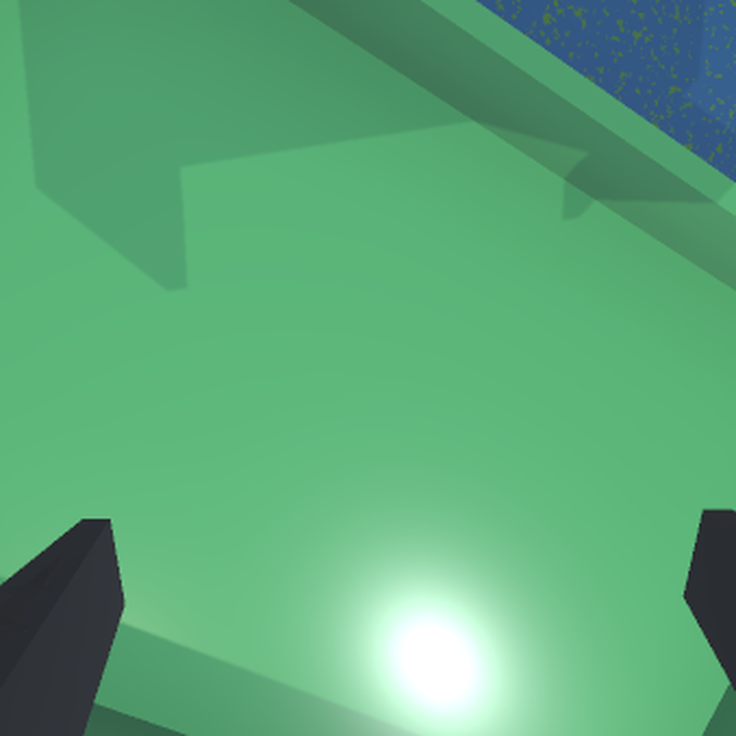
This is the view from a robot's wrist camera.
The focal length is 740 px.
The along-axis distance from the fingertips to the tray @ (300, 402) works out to 3.3 inches.
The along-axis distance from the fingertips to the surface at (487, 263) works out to 4.2 inches.
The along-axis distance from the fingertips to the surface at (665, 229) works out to 4.4 inches.
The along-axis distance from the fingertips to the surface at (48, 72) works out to 3.7 inches.
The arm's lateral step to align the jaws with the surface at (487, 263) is 1.2 inches to the right.
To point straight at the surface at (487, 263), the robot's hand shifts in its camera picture up.
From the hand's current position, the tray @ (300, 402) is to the left.
